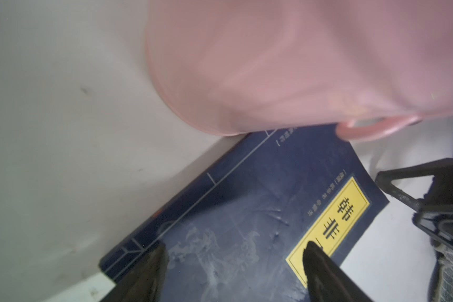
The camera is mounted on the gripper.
- the navy book seen at (290, 191) depth along approach from the gripper tips (cm): 4.6
- finger-to-yellow title label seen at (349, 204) gap (cm): 11.8
- the navy book seen at (290, 191) left-right relation to gripper: right
